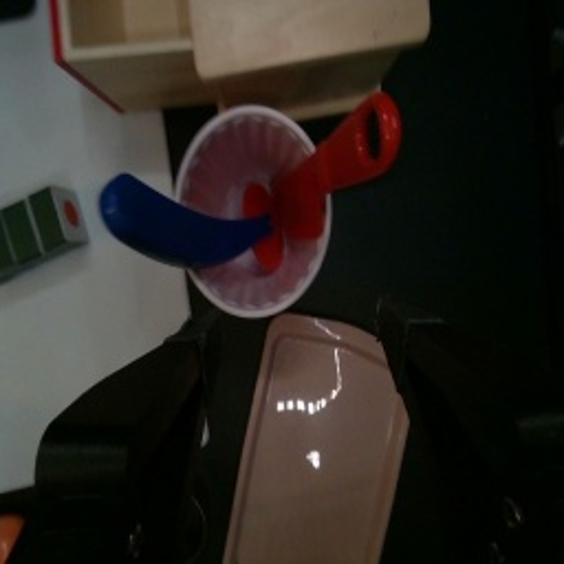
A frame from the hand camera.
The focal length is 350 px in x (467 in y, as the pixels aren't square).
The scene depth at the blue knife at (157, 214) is 18.3 centimeters.
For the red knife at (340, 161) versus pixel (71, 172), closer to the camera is the red knife at (340, 161).
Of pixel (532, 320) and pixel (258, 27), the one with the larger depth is pixel (532, 320).
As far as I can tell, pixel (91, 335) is 31.9 centimeters from the camera.
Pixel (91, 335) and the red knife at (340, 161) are 26.7 centimeters apart.
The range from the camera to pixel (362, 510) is 34.0 centimeters.
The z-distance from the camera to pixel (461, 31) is 33.3 centimeters.
